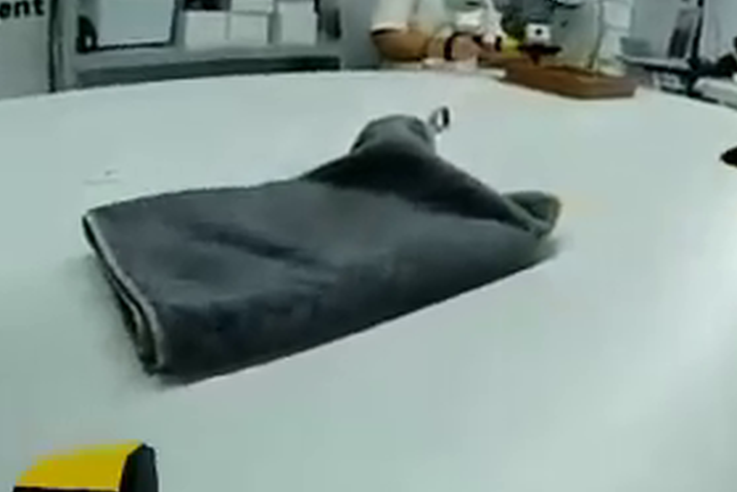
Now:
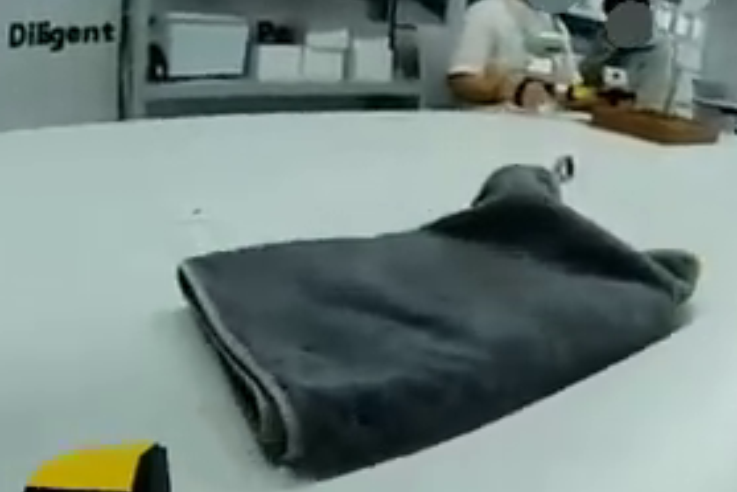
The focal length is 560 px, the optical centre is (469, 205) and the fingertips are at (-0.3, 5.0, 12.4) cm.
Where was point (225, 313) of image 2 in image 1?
[118, 253]
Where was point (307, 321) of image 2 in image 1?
[183, 255]
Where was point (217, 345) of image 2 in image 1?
[113, 282]
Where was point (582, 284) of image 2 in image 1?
[442, 221]
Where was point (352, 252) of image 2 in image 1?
[234, 198]
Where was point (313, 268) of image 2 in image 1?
[195, 212]
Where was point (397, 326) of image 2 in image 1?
[257, 257]
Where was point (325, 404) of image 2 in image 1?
[191, 320]
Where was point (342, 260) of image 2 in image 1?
[222, 205]
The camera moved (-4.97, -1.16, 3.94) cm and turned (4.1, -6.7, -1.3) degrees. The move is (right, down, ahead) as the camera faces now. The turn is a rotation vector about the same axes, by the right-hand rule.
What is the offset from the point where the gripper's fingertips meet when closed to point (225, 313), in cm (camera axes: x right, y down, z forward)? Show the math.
In image 1: (118, 253)
Lens distortion: too large to triangulate
Depth ≈ 27.8 cm
Right of the camera ≈ -13.1 cm
Down from the camera ≈ 5.8 cm
From the fingertips = (right, down, depth) − fingertips = (-13.1, 5.8, 27.8) − (-0.3, 5.0, 12.4) = (-12.8, 0.8, 15.4) cm
Is that point where the fingertips would close? no
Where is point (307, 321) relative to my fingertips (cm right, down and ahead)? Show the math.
In image 1: (183, 255)
Lens distortion: too large to triangulate
Depth ≈ 28.2 cm
Right of the camera ≈ -8.5 cm
Down from the camera ≈ 6.1 cm
From the fingertips = (right, down, depth) − fingertips = (-8.5, 6.1, 28.2) − (-0.3, 5.0, 12.4) = (-8.2, 1.1, 15.8) cm
Is that point where the fingertips would close? no
